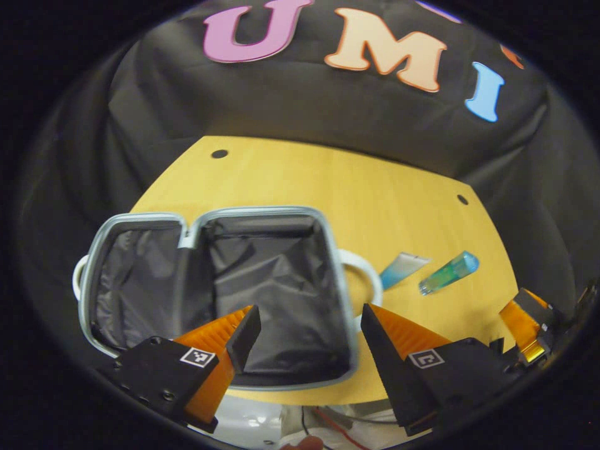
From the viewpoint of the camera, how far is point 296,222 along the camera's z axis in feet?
1.126

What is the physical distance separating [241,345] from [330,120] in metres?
0.619

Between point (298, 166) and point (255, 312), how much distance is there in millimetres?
487

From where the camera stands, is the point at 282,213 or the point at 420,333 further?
the point at 282,213

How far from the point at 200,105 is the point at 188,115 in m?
0.075

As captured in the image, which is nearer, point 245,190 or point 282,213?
point 282,213

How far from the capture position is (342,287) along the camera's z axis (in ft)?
0.817

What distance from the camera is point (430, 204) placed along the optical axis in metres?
0.507

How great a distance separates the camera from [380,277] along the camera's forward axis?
1.004ft

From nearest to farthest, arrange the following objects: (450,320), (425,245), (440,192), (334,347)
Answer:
(334,347)
(450,320)
(425,245)
(440,192)

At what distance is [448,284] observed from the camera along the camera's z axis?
253mm

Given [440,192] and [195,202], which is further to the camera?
[440,192]

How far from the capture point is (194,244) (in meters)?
0.276

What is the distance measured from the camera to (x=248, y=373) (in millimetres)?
205

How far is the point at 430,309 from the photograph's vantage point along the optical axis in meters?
0.299

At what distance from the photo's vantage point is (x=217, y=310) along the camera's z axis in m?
0.269

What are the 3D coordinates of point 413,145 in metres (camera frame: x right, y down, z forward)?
(0.365, -0.298, 0.530)

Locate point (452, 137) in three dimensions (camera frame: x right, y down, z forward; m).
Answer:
(0.498, -0.336, 0.458)

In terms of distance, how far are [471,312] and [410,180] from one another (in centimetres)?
49.1

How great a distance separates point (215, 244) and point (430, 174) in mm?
761

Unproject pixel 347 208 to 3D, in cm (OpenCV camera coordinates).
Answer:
(11.1, -4.4, 45.6)

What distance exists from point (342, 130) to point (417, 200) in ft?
1.084

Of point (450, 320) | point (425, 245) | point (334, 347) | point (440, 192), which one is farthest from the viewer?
point (440, 192)
